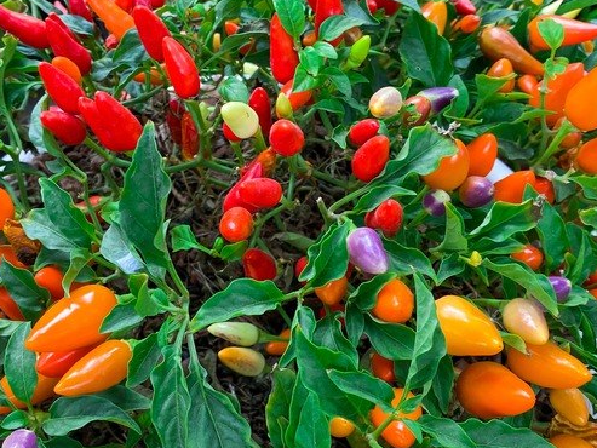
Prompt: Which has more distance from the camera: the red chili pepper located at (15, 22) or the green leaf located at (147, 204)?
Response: I think the red chili pepper.

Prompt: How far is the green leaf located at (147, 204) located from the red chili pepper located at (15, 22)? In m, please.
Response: Roughly 0.123 metres.

